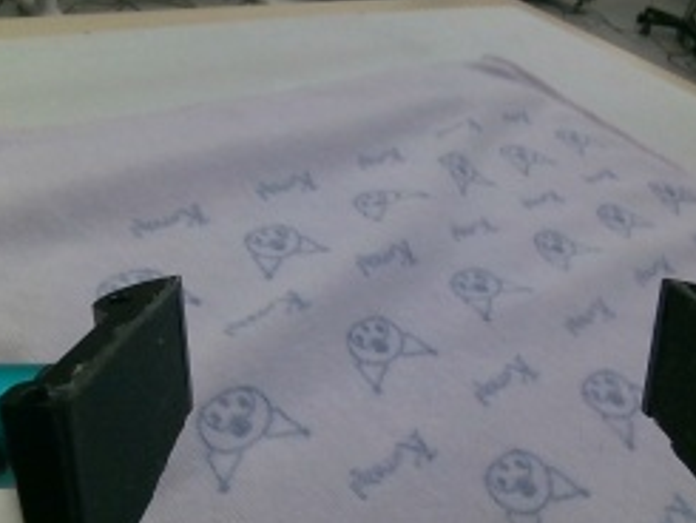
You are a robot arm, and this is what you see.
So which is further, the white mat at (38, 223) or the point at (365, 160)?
the point at (365, 160)
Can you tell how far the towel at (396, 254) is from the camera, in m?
The camera is 0.239m from the towel at (396, 254).
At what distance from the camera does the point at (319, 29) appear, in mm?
Somewhere near 413mm.
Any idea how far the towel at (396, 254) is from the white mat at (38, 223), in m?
Best guess: 0.128m.
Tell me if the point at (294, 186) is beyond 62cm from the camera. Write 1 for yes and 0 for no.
0
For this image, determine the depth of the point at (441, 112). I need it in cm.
Depth: 35.2cm.
